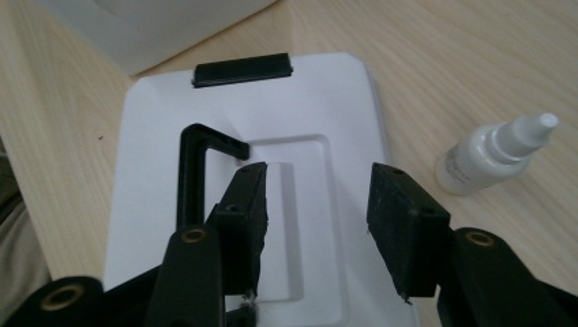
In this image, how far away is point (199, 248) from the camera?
6.5cm

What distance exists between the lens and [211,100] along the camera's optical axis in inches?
7.91

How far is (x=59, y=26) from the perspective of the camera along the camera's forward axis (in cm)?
26.8

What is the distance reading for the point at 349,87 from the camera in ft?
0.638

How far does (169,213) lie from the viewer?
0.593 feet

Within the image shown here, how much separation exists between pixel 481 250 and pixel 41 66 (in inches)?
13.27

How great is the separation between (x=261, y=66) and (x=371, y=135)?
0.088 m

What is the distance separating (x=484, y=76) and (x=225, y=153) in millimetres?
198

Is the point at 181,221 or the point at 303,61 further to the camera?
the point at 303,61

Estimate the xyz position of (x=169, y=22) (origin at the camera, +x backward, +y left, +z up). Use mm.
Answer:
(-211, 85, 101)

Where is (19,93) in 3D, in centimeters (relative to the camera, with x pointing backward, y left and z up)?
(-24.9, 22.8, 5.9)

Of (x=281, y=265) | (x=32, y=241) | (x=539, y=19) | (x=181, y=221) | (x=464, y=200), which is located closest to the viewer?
(x=181, y=221)

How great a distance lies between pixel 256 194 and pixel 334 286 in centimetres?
10.4

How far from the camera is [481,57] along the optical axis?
0.735ft

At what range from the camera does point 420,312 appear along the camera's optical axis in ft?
0.572

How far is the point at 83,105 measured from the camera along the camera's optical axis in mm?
240

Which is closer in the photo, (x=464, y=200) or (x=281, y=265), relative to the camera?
(x=281, y=265)

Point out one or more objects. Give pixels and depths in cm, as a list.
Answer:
- bottle (491, 154): 14.7 cm
- black handle (194, 169): 14.5 cm
